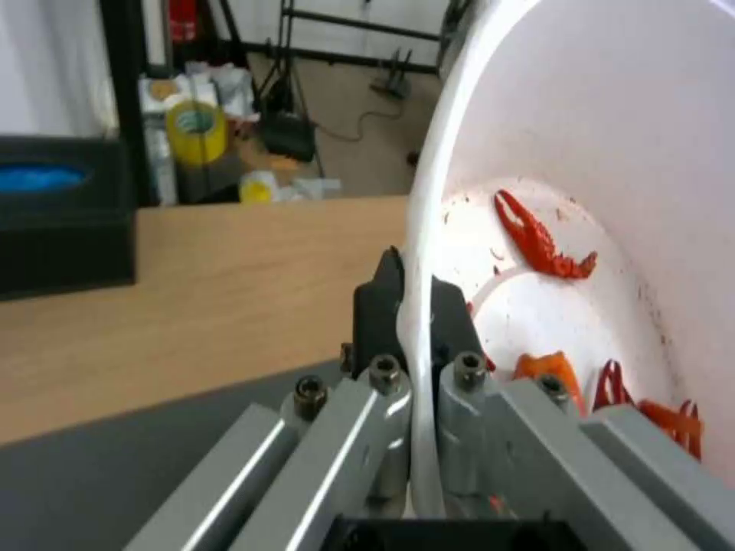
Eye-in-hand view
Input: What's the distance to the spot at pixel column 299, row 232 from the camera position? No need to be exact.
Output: ~24 in
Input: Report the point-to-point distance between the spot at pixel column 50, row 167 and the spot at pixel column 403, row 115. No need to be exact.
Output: ~101 in
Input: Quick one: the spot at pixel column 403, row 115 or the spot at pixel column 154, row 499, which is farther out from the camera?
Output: the spot at pixel column 403, row 115
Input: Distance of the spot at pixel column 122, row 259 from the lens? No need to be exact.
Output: ~18 in
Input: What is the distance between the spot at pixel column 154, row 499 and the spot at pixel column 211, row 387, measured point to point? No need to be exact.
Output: ~4 in
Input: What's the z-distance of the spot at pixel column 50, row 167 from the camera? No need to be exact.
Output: ~17 in
